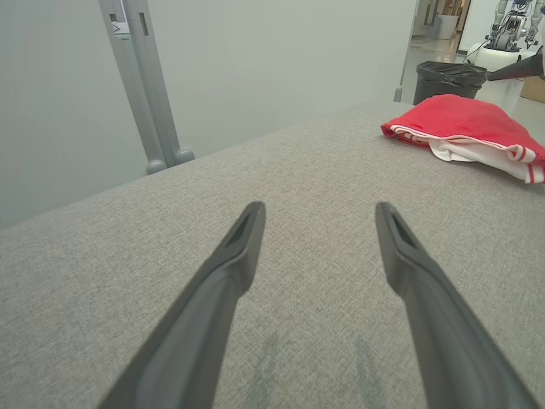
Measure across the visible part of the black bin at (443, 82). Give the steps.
Real span: about 23.8 cm
Opposite edges: (417, 82), (482, 82)
Span in the image = 482 - 417 = 65 px
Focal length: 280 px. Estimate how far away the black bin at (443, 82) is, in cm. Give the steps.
Depth = focal length * real span / span in the image = 280 * 23.8 / 65 = 102.5 cm
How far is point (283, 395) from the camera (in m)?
0.127
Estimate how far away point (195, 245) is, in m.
0.202
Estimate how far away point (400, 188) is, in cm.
27.5
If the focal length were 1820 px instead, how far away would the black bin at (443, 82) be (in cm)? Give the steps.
Depth = focal length * real span / span in the image = 1820 * 23.8 / 65 = 666.4 cm
